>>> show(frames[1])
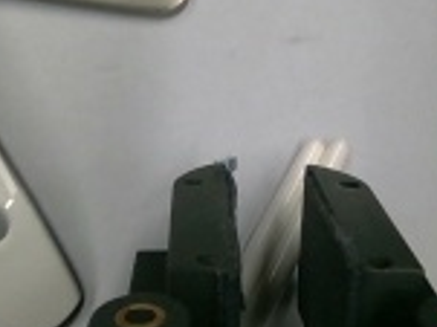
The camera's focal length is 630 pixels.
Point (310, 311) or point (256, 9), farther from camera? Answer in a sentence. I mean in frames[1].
Seen from the camera, of point (310, 311) and point (256, 9) the further one is point (256, 9).
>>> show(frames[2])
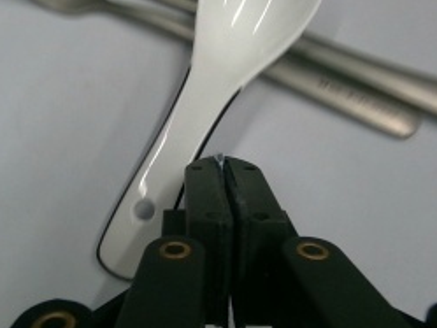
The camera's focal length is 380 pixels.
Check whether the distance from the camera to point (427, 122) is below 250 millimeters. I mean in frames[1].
Yes
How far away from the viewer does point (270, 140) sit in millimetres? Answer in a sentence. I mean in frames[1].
The camera sees point (270, 140) at a depth of 122 millimeters.
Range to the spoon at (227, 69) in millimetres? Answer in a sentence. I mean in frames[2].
The spoon at (227, 69) lies at roughly 137 millimeters from the camera.
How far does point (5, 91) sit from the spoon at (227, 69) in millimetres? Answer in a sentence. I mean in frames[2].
Measured point to point, the spoon at (227, 69) and point (5, 91) are 83 millimeters apart.
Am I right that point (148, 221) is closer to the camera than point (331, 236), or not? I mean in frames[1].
No
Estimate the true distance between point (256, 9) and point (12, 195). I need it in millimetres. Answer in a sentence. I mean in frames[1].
A string stretched from point (256, 9) to point (12, 195) would measure 63 millimeters.
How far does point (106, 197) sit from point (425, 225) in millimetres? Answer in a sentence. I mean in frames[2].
distance from point (425, 225) to point (106, 197) is roughly 103 millimeters
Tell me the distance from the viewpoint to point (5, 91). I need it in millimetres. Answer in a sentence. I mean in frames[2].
The depth of point (5, 91) is 136 millimeters.
